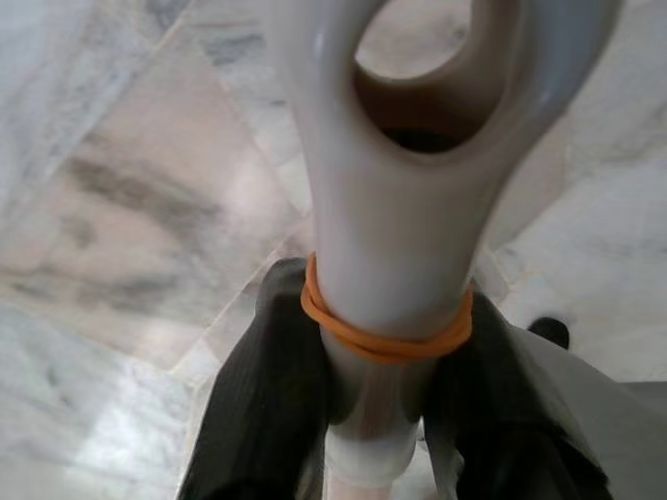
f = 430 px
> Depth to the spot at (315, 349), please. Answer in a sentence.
Looking through the camera, the spot at (315, 349) is about 6.4 centimeters away.
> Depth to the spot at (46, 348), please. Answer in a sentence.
Looking through the camera, the spot at (46, 348) is about 64.6 centimeters away.
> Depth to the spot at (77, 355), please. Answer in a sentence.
Looking through the camera, the spot at (77, 355) is about 64.7 centimeters away.
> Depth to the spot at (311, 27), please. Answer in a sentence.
Looking through the camera, the spot at (311, 27) is about 5.4 centimeters away.
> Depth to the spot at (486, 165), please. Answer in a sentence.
Looking through the camera, the spot at (486, 165) is about 6.3 centimeters away.
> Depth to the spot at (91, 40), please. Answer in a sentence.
Looking through the camera, the spot at (91, 40) is about 62.8 centimeters away.
